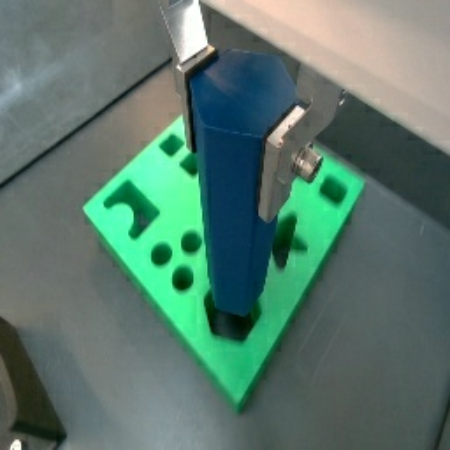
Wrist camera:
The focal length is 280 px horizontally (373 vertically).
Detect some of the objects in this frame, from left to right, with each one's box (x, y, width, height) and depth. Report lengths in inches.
black plastic part: [0, 318, 67, 127], 8.7 in
green board with holes: [84, 118, 280, 292], 13.5 in

